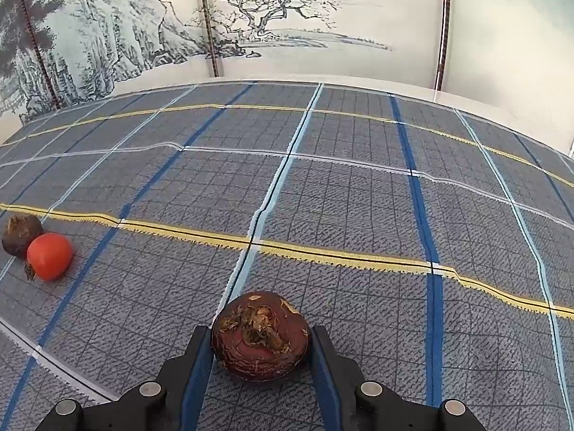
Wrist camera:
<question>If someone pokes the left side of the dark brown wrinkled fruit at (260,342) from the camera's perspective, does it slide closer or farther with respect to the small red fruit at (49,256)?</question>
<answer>farther</answer>
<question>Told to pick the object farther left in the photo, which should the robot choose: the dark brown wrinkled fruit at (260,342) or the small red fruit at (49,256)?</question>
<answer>the small red fruit</answer>
